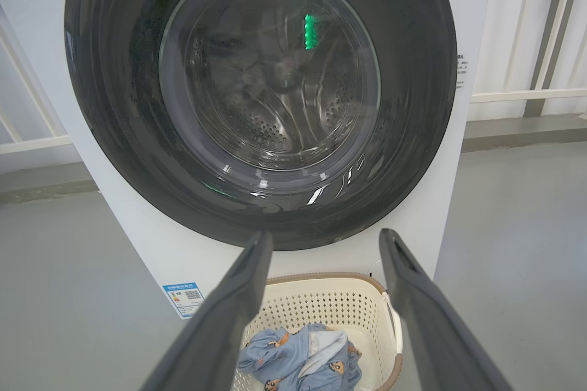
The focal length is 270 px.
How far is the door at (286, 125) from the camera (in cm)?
35.0
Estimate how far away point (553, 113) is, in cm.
148.1
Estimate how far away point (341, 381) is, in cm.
41.9
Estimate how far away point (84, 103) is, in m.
0.311
